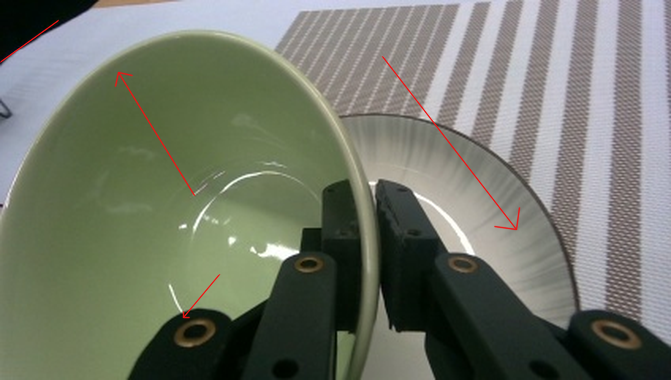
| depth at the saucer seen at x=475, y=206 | 16.6 centimetres |
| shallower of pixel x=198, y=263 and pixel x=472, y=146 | Pixel x=198, y=263 |
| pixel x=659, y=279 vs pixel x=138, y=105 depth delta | 3.6 centimetres |
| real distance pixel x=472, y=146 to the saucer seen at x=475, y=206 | 2.9 centimetres |
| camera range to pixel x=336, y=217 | 7.6 centimetres |
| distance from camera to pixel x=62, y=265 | 10.4 centimetres |
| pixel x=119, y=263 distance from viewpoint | 11.8 centimetres |
